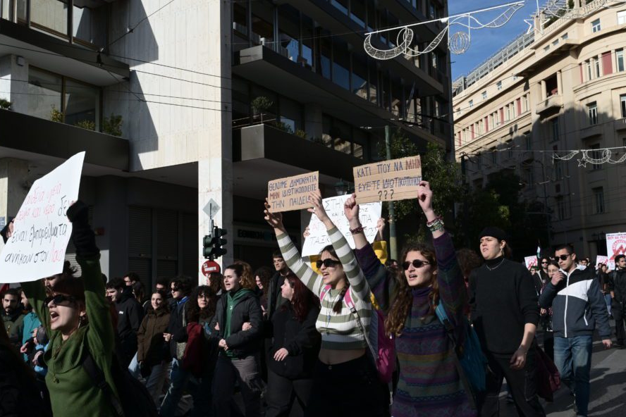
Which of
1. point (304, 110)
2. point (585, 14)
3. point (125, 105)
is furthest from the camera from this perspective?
point (304, 110)

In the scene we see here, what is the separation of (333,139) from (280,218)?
22.0m

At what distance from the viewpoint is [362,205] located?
9.57 meters

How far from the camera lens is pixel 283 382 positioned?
18.3ft

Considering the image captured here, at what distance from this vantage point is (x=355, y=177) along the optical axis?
7.16 meters

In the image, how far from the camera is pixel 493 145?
222ft

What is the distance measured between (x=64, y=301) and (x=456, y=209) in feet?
119

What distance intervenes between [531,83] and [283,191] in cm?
5625

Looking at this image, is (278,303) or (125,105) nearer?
(278,303)

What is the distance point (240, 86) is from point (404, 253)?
1913 cm

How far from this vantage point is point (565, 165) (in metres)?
54.7

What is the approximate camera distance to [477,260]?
653 cm

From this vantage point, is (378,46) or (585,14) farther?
(378,46)

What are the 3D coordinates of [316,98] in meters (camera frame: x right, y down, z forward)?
(0.15, -4.16, 25.59)

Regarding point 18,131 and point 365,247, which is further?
point 18,131

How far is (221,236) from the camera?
18.4 meters

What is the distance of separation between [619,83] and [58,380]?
52.6 m

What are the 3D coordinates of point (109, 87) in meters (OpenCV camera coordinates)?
(-6.70, -3.98, 22.31)

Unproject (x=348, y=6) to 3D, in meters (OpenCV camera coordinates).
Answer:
(1.49, -8.44, 28.25)

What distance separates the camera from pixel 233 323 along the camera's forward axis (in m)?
6.74

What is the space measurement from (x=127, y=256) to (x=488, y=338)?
702 inches

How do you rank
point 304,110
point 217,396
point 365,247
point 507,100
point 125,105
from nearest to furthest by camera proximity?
point 365,247 → point 217,396 → point 125,105 → point 304,110 → point 507,100

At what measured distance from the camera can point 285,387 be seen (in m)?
5.59
